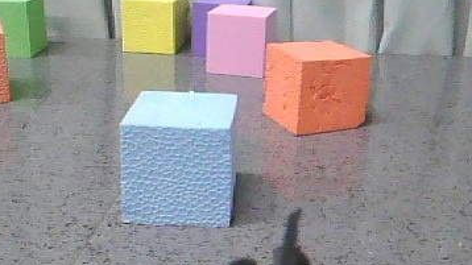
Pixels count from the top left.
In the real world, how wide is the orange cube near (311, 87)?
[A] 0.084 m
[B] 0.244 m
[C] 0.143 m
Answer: [A] 0.084 m
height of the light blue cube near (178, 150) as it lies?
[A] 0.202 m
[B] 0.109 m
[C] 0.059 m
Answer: [C] 0.059 m
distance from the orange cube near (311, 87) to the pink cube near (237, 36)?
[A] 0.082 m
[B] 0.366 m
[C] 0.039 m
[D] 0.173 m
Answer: [D] 0.173 m
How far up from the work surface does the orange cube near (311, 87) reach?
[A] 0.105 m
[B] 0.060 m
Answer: [B] 0.060 m
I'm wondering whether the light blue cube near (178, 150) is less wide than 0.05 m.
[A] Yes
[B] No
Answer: [B] No
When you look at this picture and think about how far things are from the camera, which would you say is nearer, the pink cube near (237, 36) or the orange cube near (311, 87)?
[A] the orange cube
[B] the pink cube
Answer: [A] the orange cube
